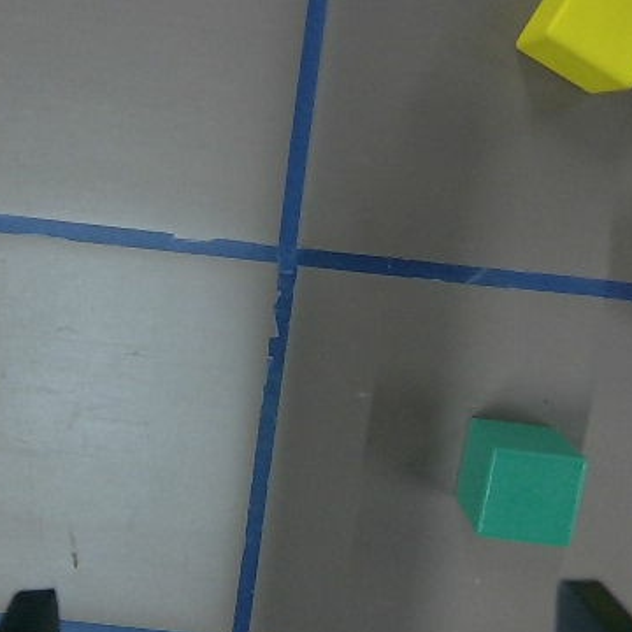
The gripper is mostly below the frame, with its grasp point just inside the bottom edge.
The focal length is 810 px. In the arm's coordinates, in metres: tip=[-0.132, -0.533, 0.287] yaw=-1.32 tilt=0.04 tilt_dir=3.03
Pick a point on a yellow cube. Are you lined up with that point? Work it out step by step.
Yellow cube: at (610, 9)
Going straight down, the gripper lands at: (272, 332)
Offset right in the image ≈ 0.152 m
Offset up in the image ≈ 0.155 m
Image right, in the arm's axes = (cos(yaw), sin(yaw)) = (cos(-1.32), sin(-1.32)) = (0.248, -0.969)
Image up, in the arm's axes = (-sin(yaw), cos(yaw)) = (0.969, 0.248)
Move = offset right · image right + offset up · image up = 0.152 · (0.248, -0.969) + 0.155 · (0.969, 0.248) = (0.188, -0.109) m
New position = tip + move = (-0.132, -0.533) + (0.188, -0.109) = (0.056, -0.642) m
Distance to move = √(0.188² + (-0.109)²) = 0.217 m
Lined up (within 0.02 m)? 0.217 ≥ 0.02, so no
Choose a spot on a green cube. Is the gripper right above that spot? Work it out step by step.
Green cube: at (520, 487)
Going straight down, the gripper lands at: (272, 332)
Offset right in the image ≈ 0.124 m
Offset up in the image ≈ -0.074 m
Image right, in the arm's axes = (cos(yaw), sin(yaw)) = (cos(-1.32), sin(-1.32)) = (0.248, -0.969)
Image up, in the arm's axes = (-sin(yaw), cos(yaw)) = (0.969, 0.248)
Move = offset right · image right + offset up · image up = 0.124 · (0.248, -0.969) + (-0.074) · (0.969, 0.248) = (-0.041, -0.139) m
New position = tip + move = (-0.132, -0.533) + (-0.041, -0.139) = (-0.173, -0.672) m
Distance to move = √((-0.041)² + (-0.139)²) = 0.145 m
Lined up (within 0.02 m)? 0.145 ≥ 0.02, so no
